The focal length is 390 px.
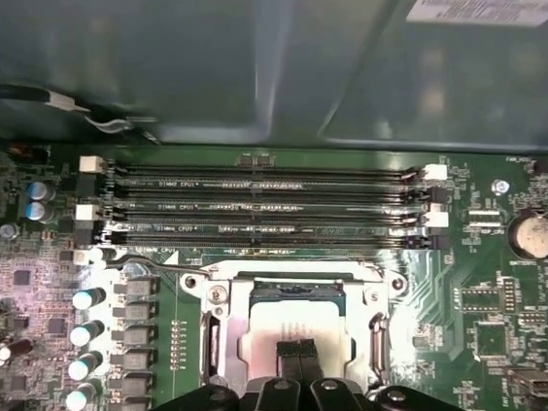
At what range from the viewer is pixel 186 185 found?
17.7cm

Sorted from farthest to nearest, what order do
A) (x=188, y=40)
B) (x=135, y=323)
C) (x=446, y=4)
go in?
(x=135, y=323) → (x=188, y=40) → (x=446, y=4)

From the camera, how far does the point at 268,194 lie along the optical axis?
0.583 ft

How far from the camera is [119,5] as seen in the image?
0.084 m

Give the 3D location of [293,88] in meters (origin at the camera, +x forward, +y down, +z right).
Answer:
(0.123, -0.037, 0.006)

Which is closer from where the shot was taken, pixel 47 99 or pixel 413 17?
pixel 413 17

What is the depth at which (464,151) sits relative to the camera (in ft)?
0.608

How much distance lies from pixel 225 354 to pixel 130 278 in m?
0.054

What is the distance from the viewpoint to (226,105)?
5.58 inches

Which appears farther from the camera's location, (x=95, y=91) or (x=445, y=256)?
(x=445, y=256)

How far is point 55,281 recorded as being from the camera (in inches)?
6.70

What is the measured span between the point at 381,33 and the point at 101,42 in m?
0.071

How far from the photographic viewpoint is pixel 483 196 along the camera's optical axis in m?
0.185

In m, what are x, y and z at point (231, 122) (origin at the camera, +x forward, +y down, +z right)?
(0.160, -0.034, -0.017)

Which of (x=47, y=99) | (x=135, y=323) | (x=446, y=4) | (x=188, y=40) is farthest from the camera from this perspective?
(x=135, y=323)

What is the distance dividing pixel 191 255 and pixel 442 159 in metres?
0.127

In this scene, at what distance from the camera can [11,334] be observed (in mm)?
167

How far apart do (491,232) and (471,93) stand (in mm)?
89

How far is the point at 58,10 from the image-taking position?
3.41 inches

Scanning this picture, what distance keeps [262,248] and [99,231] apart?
7.0 cm

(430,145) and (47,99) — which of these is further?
(430,145)

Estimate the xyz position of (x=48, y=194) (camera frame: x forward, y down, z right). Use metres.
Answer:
(0.168, -0.005, -0.099)

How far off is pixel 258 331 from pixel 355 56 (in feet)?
0.381
